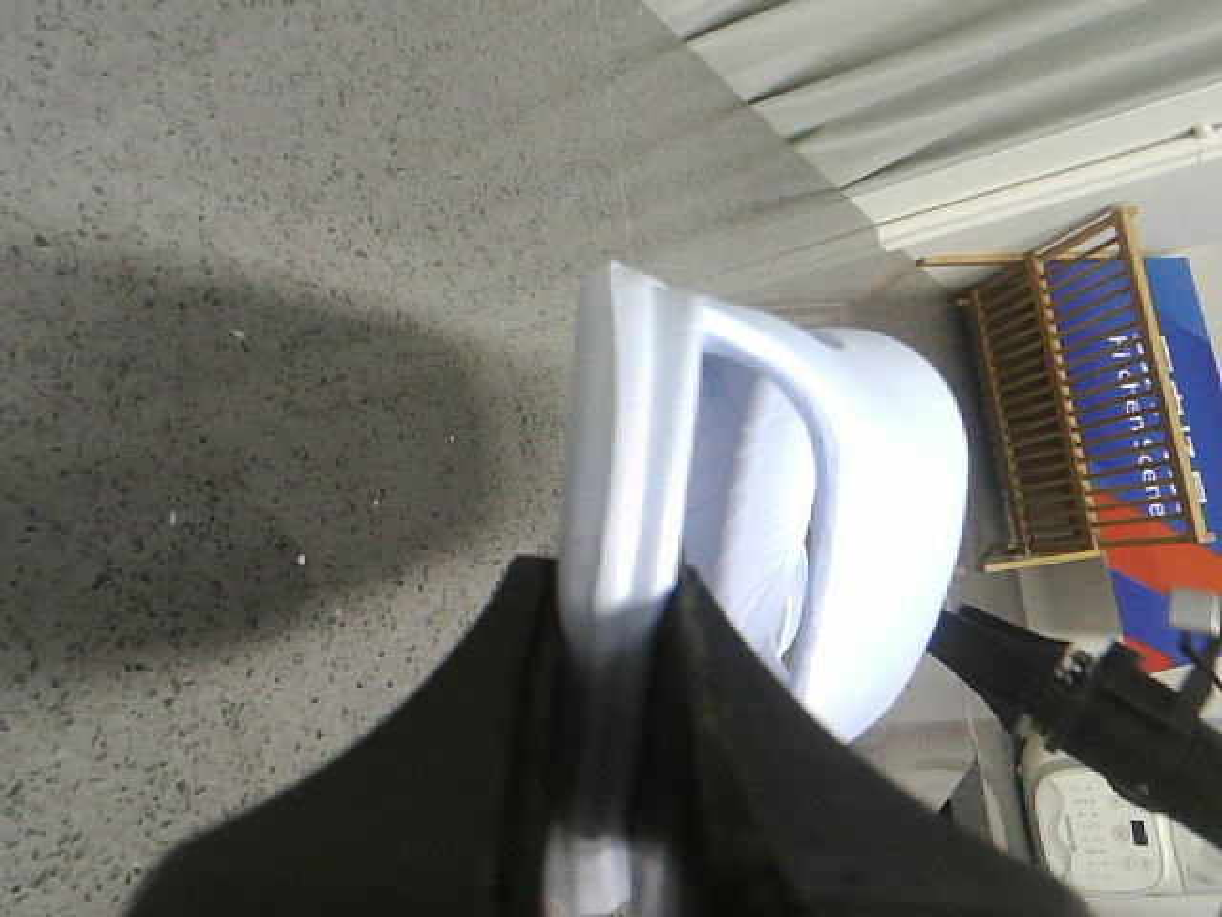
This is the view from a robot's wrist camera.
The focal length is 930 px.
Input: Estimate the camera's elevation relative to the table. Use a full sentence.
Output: The lens's height over the table is 23.6 cm.
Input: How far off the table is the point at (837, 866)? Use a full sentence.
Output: Measured up from the table, the point at (837, 866) is at 21.4 cm.
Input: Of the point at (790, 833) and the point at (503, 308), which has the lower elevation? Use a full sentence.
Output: Of the point at (790, 833) and the point at (503, 308), the point at (503, 308) is lower.
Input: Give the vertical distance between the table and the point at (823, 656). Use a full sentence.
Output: The point at (823, 656) is 17.5 cm above the table.
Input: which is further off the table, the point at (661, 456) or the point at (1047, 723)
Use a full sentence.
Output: Of the point at (661, 456) and the point at (1047, 723), the point at (661, 456) is higher.
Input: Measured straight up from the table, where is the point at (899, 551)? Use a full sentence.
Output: Measured up from the table, the point at (899, 551) is at 19.0 cm.
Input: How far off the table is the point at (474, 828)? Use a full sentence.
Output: The point at (474, 828) is 19.3 cm above the table.
